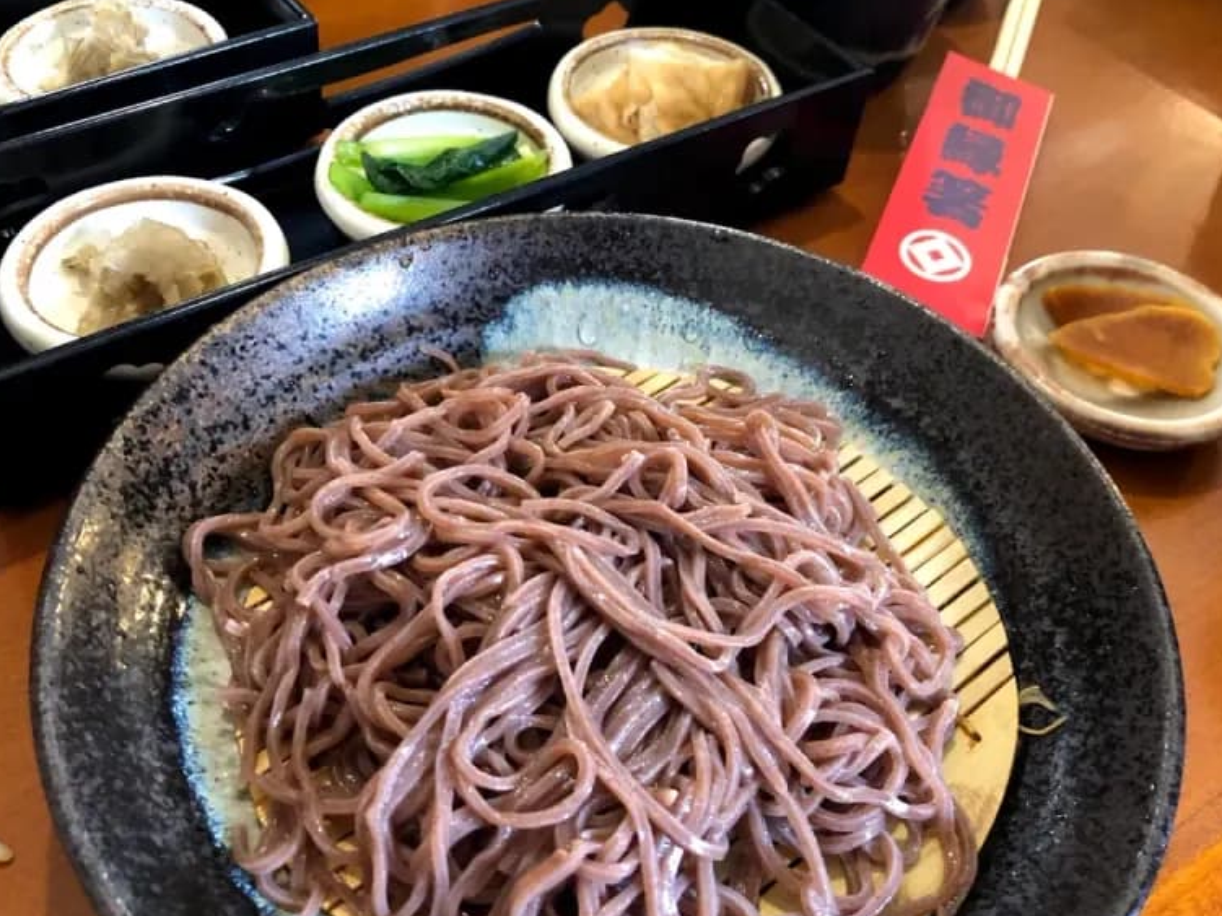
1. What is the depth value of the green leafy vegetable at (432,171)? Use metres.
0.462 m or so.
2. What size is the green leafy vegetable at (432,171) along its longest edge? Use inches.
It measures roughly 2.5 in.
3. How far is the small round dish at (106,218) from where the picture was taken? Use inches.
Estimated at 17.3 in.
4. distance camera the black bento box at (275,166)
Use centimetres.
The black bento box at (275,166) sits about 48.7 cm away.
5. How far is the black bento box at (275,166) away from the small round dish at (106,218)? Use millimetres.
Somewhere around 63 mm.
